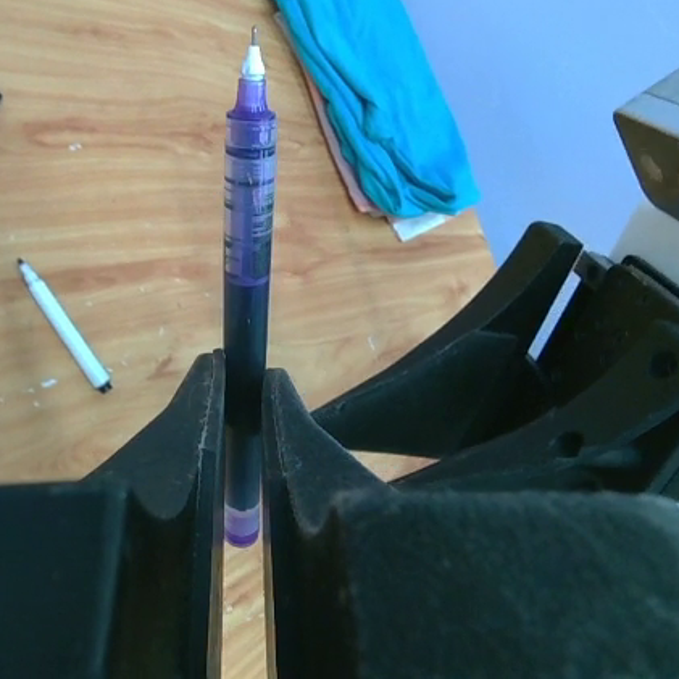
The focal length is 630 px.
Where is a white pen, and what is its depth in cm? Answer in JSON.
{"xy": [42, 295], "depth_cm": 34.1}
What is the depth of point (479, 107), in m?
0.796
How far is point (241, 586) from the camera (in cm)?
37.4
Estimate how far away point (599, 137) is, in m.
0.708
